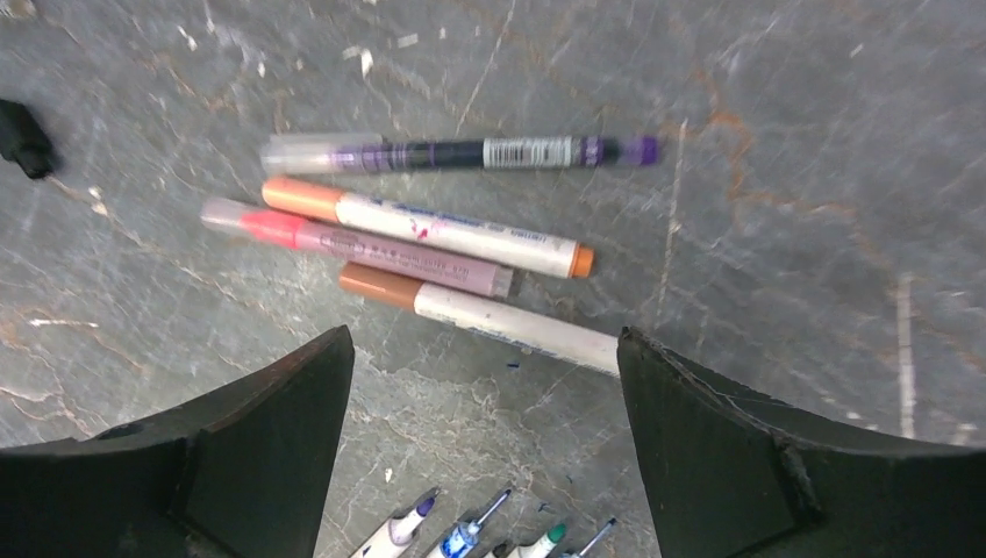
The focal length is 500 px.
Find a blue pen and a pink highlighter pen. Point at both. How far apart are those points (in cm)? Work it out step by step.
Blue pen: pixel (466, 529), depth ≈ 18.8 cm
Pink highlighter pen: pixel (473, 276), depth ≈ 17.7 cm
Gap in the image plane ≈ 9.5 cm
Depth gap = 18.8 - 17.7 = 1.1 cm
Total distance = √(gap in the image plane² + depth gap²) = √(9.5² + 1.1²) = 9.6 cm
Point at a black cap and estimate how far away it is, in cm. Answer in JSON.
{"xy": [26, 144], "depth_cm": 20.0}
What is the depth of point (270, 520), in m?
0.093
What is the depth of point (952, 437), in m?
0.168
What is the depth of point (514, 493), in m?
0.191
